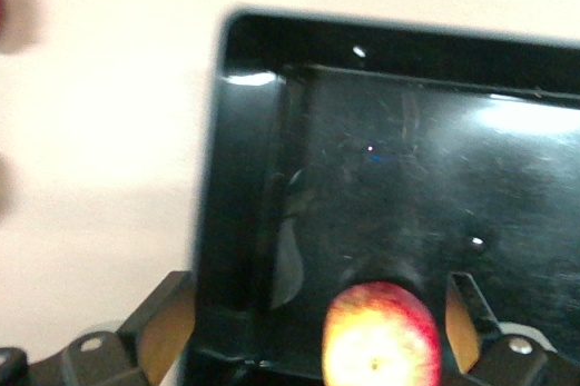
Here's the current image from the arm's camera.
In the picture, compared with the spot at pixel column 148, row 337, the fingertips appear higher.
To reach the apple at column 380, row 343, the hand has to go right.
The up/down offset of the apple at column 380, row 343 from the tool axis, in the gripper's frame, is 6cm down.
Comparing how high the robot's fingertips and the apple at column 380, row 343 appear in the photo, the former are higher.
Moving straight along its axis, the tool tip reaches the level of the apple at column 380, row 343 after 7cm.
